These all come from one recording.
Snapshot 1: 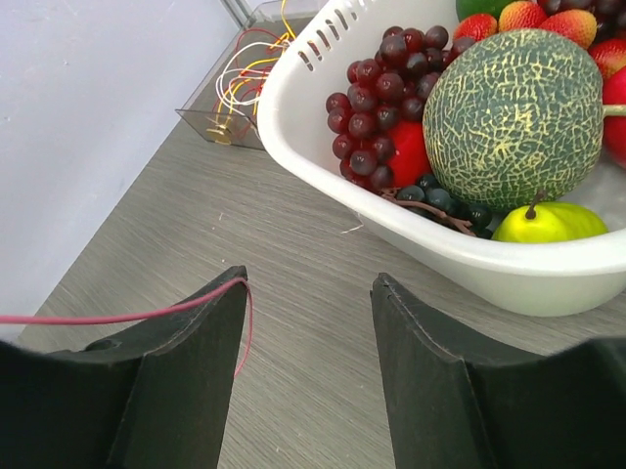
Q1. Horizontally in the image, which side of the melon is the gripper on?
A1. left

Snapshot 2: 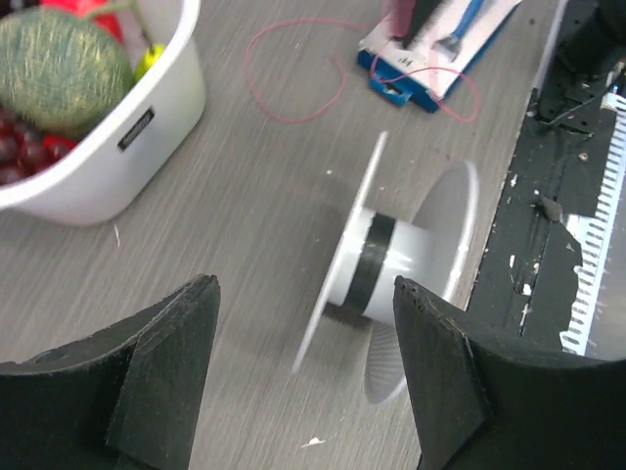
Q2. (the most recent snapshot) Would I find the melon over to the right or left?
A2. left

